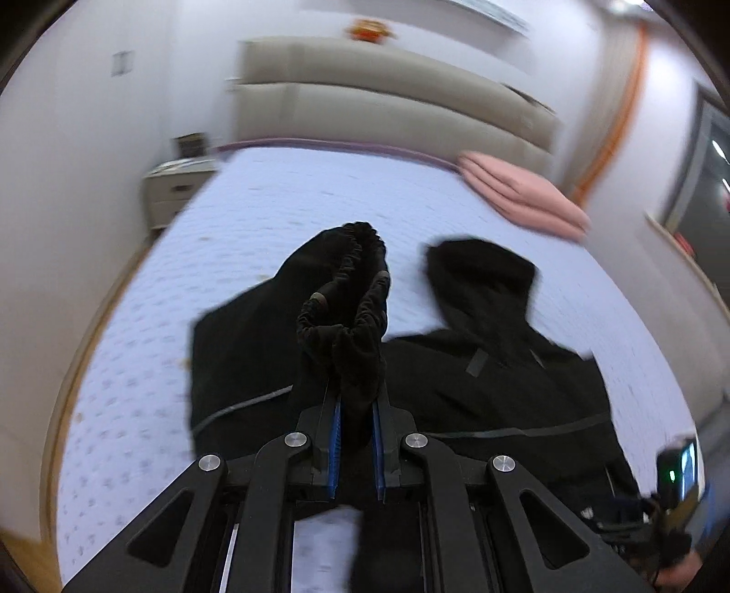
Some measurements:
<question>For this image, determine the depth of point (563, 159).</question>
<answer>153.8 centimetres</answer>
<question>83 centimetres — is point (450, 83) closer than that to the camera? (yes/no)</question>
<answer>no</answer>
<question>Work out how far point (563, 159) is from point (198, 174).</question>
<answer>253.9 centimetres</answer>
